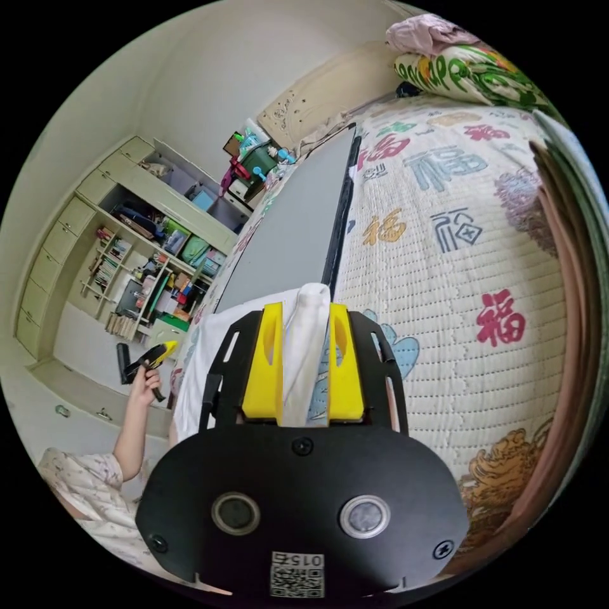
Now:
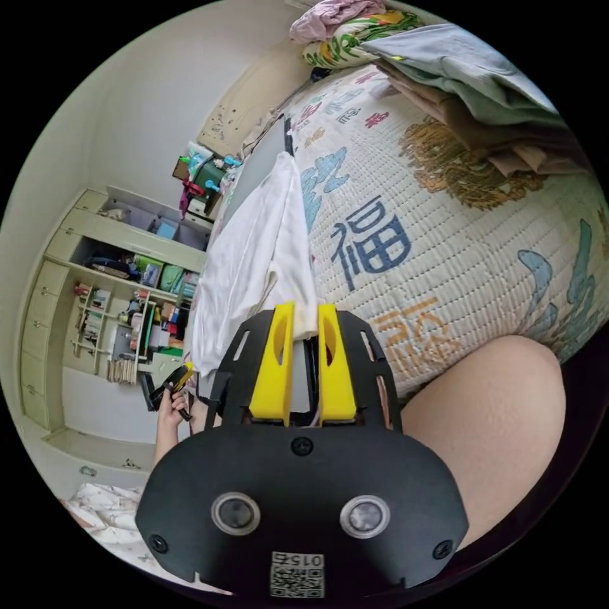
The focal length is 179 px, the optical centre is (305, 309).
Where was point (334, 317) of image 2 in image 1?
moved
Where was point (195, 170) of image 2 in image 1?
[246, 151]
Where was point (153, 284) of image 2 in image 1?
[174, 251]
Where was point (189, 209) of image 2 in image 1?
[231, 189]
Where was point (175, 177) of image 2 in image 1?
[225, 150]
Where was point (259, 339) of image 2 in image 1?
moved
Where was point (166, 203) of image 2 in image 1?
[210, 174]
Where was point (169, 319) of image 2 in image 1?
[181, 290]
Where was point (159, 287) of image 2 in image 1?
[180, 255]
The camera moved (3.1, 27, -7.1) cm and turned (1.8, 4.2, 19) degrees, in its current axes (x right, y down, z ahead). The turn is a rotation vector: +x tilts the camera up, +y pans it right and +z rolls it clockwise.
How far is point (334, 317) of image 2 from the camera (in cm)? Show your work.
Same point in image 1: it moved, so can't triangulate
Estimated depth ≈ 10.5 cm
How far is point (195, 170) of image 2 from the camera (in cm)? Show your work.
Same point in image 1: (246, 151)
Lens distortion: too large to triangulate
Estimated depth ≈ 143.0 cm
